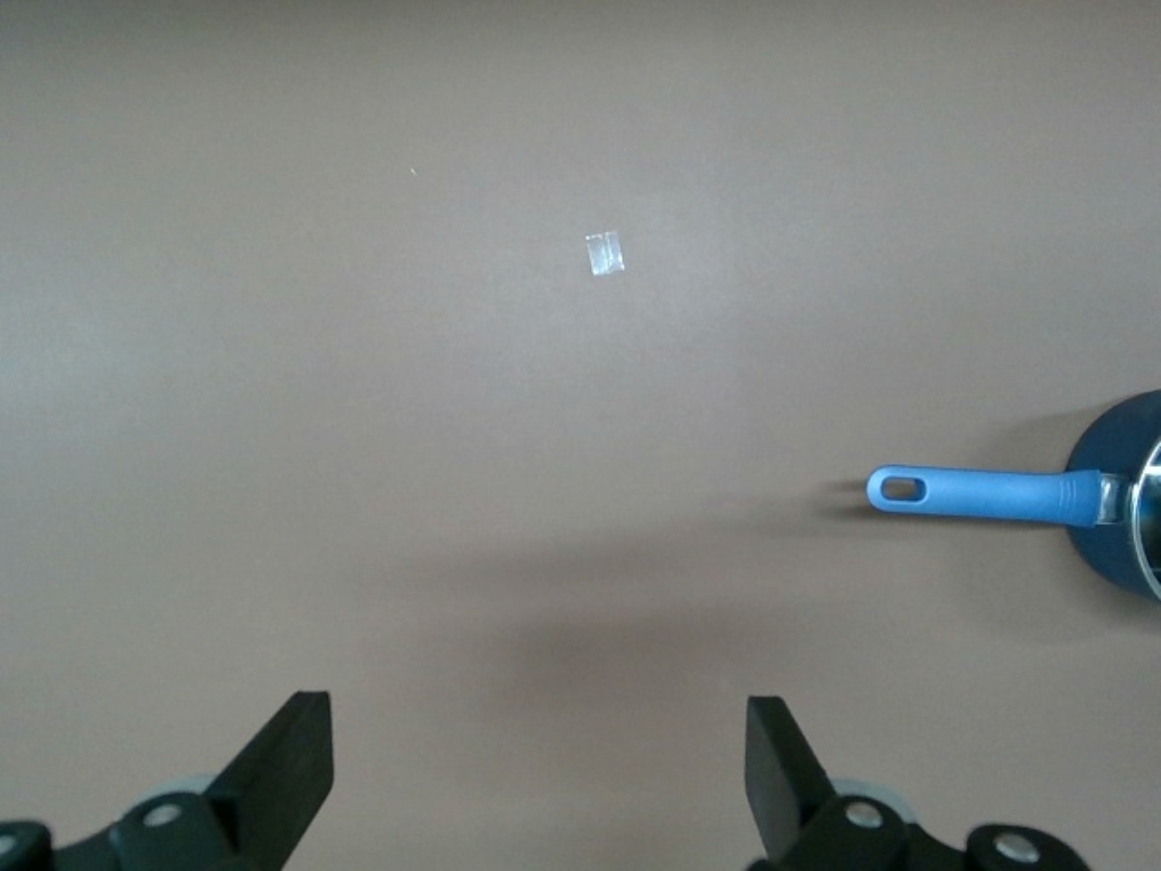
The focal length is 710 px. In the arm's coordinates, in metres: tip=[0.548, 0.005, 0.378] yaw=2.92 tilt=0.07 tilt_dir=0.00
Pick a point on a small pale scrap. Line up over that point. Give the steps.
Small pale scrap: pixel (606, 262)
Where the gripper would land: (607, 471)
Gap right in the image ≈ 0.001 m
Gap up in the image ≈ 0.159 m
Image right, in the arm's axes = (cos(yaw), sin(yaw)) = (cos(2.92), sin(2.92)) = (-0.976, 0.220)
Image up, in the arm's axes = (-sin(yaw), cos(yaw)) = (-0.220, -0.976)
Move = gap right · image right + gap up · image up = 0.001 · (-0.976, 0.220) + 0.159 · (-0.220, -0.976) = (-0.036, -0.155) m
Target = tip + move = (0.548, 0.005) + (-0.036, -0.155) = (0.512, -0.150) m
Length of the move = √((-0.036)² + (-0.155)²) = 0.159 m
Lined up to begin with (within 0.02 m)? 0.159 ≥ 0.02, so no
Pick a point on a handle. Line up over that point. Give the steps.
Handle: pixel (1065, 498)
Where the gripper would land: (607, 471)
Gap right in the image ≈ 0.308 m
Gap up in the image ≈ -0.011 m
Image right, in the arm's axes = (cos(yaw), sin(yaw)) = (cos(2.92), sin(2.92)) = (-0.976, 0.220)
Image up, in the arm's axes = (-sin(yaw), cos(yaw)) = (-0.220, -0.976)
Move = gap right · image right + gap up · image up = 0.308 · (-0.976, 0.220) + (-0.011) · (-0.220, -0.976) = (-0.298, 0.078) m
Target = tip + move = (0.548, 0.005) + (-0.298, 0.078) = (0.250, 0.083) m
Length of the move = √((-0.298)² + 0.078²) = 0.308 m
Lined up to begin with (within 0.02 m)? 0.308 ≥ 0.02, so no
